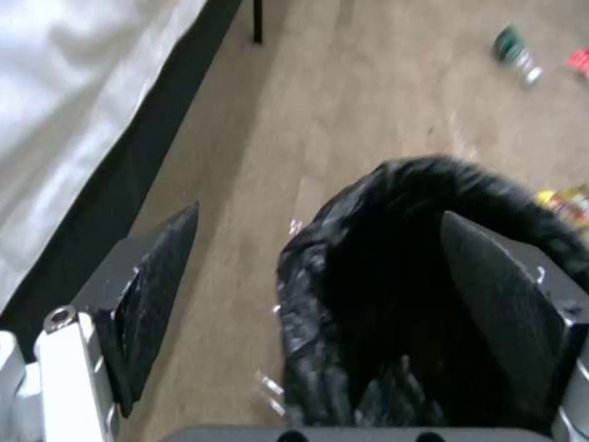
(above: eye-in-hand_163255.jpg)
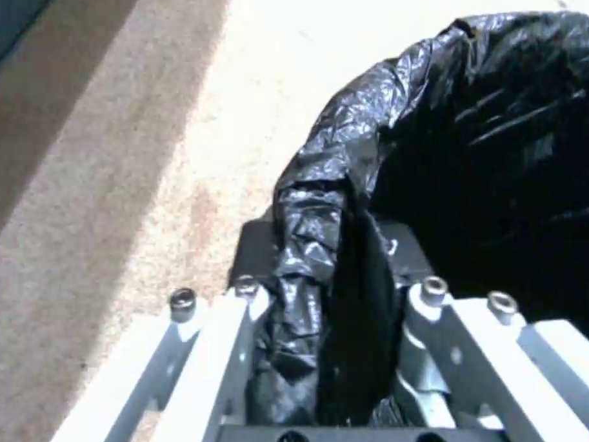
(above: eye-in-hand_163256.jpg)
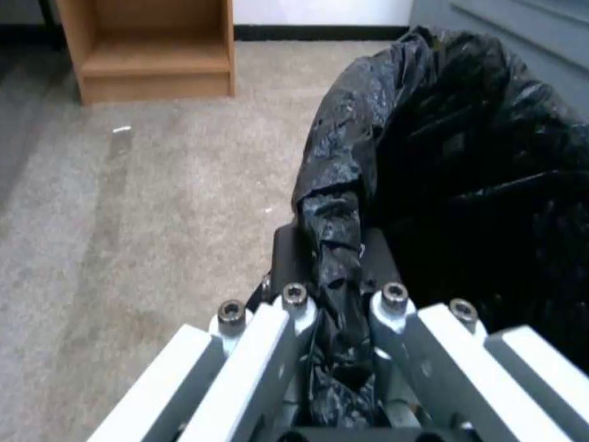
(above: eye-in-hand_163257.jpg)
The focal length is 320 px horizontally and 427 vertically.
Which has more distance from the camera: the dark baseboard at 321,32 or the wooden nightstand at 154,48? dark baseboard
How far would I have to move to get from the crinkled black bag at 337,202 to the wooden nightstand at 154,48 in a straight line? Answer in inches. 38.1
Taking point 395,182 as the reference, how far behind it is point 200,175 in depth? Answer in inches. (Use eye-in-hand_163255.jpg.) 13.4
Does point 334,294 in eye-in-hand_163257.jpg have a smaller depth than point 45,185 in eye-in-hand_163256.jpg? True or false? True.
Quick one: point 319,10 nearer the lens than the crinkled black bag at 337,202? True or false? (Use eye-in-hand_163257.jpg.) False.
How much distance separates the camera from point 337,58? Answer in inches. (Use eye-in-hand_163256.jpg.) 19.3
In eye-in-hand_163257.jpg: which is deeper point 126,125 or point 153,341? point 126,125
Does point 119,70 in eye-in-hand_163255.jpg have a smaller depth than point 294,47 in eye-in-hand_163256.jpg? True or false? True.
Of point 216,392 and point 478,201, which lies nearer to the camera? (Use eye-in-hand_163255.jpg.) point 478,201
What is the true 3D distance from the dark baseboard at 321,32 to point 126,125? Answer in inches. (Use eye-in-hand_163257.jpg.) 33.1
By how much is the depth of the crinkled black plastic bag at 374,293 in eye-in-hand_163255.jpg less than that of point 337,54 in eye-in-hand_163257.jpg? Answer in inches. 32.9
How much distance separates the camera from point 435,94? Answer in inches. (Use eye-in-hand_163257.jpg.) 6.0
